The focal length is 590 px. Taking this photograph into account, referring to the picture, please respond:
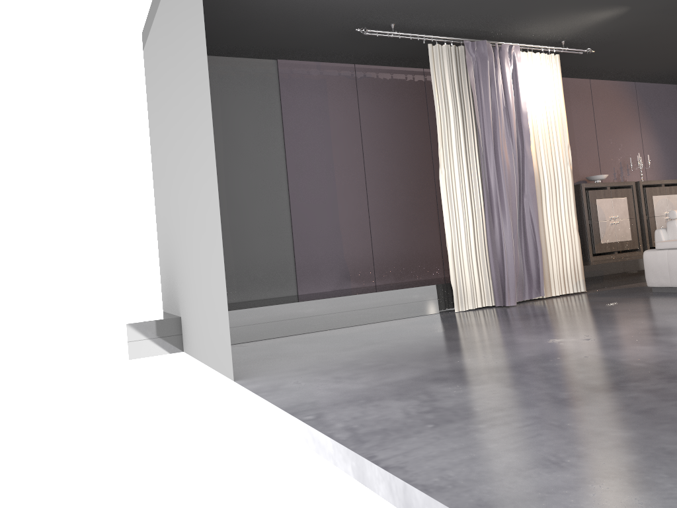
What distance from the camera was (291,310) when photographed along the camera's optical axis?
5.46 meters

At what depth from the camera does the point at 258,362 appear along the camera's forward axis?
4.15 m

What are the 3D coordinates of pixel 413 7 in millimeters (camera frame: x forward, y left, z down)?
(5625, -721, -2088)

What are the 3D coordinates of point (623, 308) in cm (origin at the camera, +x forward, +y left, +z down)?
(518, -252, 74)

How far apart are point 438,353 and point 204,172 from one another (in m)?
1.95

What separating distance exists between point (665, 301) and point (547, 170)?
2.04 meters

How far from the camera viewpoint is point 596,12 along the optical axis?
618cm

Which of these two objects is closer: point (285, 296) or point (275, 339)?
point (275, 339)

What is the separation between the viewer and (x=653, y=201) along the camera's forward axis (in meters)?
8.61

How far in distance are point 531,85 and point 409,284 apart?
8.83ft

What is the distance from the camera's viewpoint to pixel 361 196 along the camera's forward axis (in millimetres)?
7022

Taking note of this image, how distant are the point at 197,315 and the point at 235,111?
283cm

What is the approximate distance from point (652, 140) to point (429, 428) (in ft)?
28.7

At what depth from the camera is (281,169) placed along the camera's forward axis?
6.64 meters

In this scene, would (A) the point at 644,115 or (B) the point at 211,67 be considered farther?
(A) the point at 644,115

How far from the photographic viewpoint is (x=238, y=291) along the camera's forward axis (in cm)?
631

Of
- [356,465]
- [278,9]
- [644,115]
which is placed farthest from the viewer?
[644,115]

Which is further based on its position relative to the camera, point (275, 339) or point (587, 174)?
point (587, 174)

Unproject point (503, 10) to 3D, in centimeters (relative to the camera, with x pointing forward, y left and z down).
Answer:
(591, -167, -216)

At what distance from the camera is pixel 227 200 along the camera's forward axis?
6.35m

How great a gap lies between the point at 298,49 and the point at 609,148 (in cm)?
523

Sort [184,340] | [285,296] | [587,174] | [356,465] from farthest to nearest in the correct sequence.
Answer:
[587,174] > [285,296] > [184,340] > [356,465]

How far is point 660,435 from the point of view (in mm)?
1955
